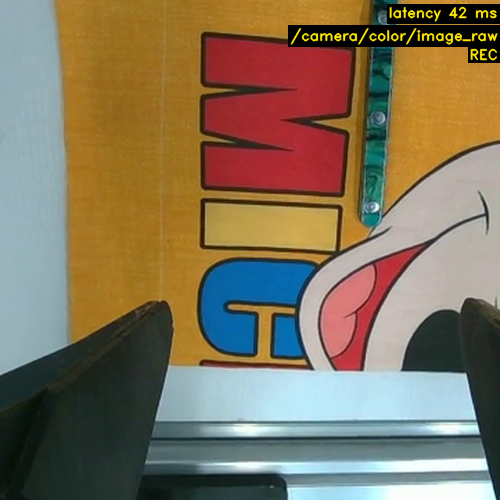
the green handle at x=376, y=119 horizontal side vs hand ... Right.
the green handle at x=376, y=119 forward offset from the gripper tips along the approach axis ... 139 millimetres.
